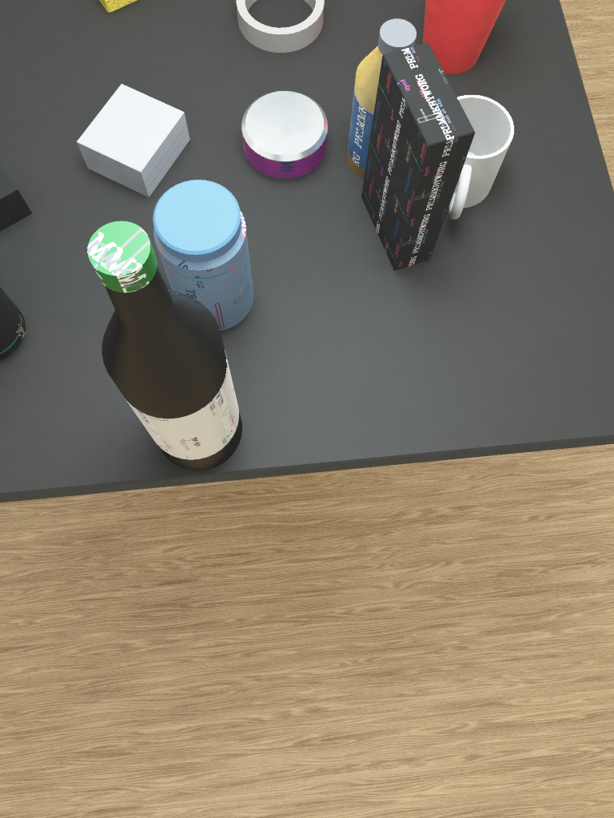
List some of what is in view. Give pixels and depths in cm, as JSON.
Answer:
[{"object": "bottle", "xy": [165, 353], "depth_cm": 40.4}, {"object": "jar", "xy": [205, 248], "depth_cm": 52.2}]

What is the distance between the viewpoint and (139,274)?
13.23 inches

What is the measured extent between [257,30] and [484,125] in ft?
0.863

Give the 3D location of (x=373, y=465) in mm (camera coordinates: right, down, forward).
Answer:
(61, 51, 635)

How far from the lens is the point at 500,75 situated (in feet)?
2.468

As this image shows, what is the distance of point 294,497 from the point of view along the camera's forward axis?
1.459 m

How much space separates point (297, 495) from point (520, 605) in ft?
1.636

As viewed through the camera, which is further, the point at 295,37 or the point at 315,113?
the point at 295,37

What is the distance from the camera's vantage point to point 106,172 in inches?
27.29

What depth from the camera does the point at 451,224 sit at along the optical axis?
0.692 m

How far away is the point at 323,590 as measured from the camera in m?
1.400

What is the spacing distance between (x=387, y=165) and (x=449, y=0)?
0.657 feet

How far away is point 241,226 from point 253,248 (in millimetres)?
132

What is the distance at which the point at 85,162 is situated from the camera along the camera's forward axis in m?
0.696

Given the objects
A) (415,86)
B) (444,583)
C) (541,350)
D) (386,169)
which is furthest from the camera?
(444,583)

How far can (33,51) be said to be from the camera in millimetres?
751

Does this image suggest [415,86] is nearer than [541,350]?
Yes

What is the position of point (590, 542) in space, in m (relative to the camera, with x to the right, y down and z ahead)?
(0.584, 0.276, 1.439)
